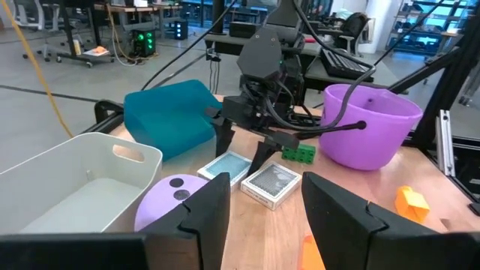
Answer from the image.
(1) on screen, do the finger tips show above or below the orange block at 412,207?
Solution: Above
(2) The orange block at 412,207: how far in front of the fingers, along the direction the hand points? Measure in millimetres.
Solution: 212 mm
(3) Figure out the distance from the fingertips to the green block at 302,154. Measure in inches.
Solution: 15.5 in
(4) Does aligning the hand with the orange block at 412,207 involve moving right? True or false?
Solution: True
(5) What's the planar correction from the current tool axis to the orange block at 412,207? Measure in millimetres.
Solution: Right: 249 mm; down: 169 mm
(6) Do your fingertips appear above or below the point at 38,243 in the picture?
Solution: Above
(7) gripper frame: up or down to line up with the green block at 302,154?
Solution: Down
